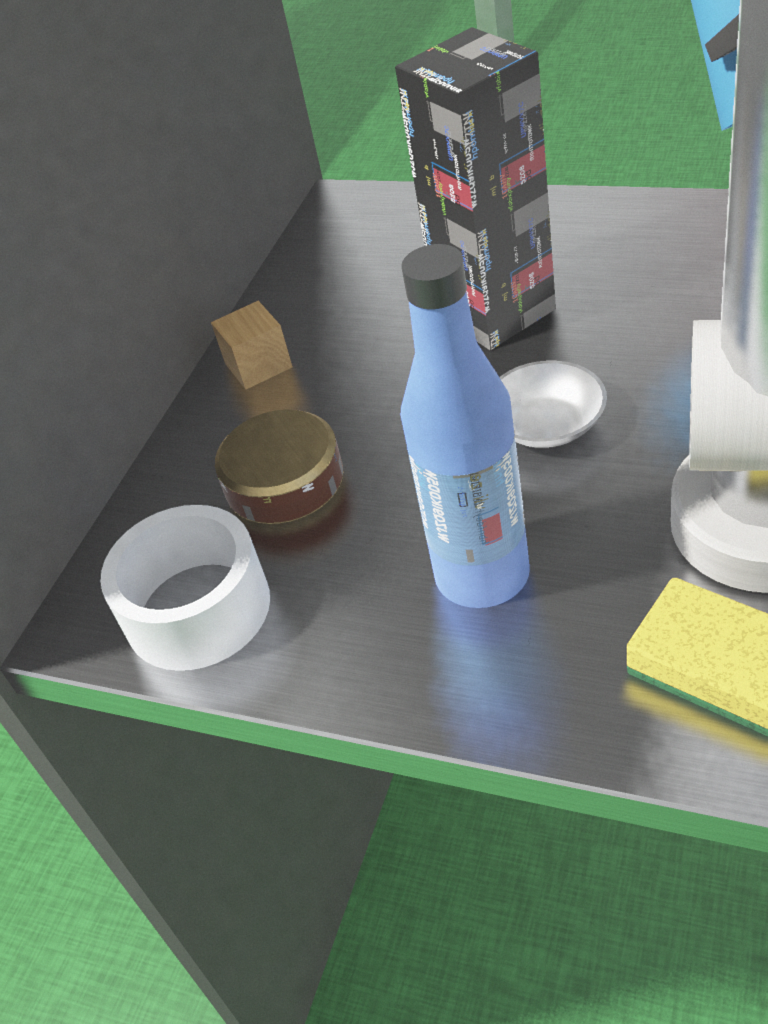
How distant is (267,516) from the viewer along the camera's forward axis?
2.472 ft

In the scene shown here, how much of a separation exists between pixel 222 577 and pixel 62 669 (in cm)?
11.6

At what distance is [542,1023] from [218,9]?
110.4 cm

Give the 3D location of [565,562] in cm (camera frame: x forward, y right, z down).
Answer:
(69.8, 11.3, 3.1)

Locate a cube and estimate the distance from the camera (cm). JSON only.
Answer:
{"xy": [252, 344], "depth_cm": 84.8}

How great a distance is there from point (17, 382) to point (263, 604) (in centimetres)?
20.7

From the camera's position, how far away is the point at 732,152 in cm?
51.1

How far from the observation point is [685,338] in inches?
32.47

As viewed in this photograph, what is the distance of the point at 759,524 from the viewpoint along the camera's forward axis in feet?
2.117

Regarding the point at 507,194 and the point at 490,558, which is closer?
the point at 490,558

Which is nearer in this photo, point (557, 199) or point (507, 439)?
point (507, 439)

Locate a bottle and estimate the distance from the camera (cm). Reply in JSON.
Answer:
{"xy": [461, 440], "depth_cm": 58.5}

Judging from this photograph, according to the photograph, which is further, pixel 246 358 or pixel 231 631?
pixel 246 358

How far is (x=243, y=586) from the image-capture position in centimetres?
67.3

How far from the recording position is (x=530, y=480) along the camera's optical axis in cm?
75.2

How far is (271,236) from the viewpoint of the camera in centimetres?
99.9

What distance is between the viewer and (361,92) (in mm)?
2957

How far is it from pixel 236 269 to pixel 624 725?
1.738 ft

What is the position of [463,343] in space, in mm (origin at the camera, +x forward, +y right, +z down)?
(561, 40, -84)
